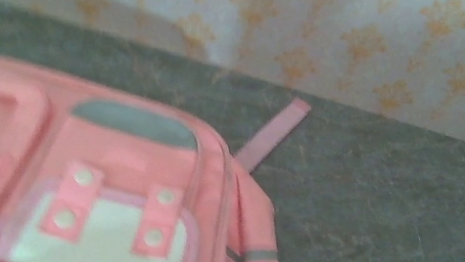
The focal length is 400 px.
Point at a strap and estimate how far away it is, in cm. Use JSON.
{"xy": [257, 149], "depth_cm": 48.1}
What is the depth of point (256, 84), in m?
0.552
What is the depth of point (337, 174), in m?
0.492
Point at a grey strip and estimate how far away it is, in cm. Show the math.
Location: (145, 124)
Endpoints: (78, 104), (195, 139)
Size in pixels = √((195 - 78)² + (139 - 104)²) = 122 px
True size ≈ 10.0 cm
Depth = focal length · true size / size in pixels = 400 · 10.0 / 122 = 32.8 cm
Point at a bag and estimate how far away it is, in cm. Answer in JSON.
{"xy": [90, 195], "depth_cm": 27.8}
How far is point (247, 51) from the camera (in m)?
0.536
